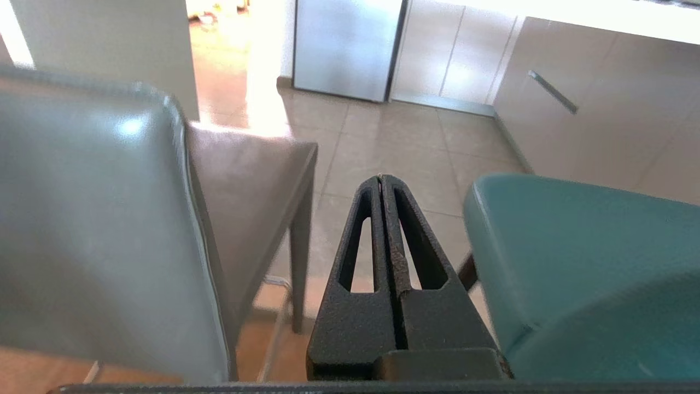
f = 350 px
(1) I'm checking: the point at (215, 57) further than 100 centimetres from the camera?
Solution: yes
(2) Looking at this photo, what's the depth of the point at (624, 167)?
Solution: roughly 105.6 centimetres
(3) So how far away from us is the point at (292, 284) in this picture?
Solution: roughly 81.3 centimetres
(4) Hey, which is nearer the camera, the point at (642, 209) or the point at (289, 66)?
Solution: the point at (642, 209)
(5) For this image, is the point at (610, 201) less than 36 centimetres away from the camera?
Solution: no
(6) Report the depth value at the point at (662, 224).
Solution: roughly 46.4 centimetres
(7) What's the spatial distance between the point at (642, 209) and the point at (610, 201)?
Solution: roughly 4.2 centimetres
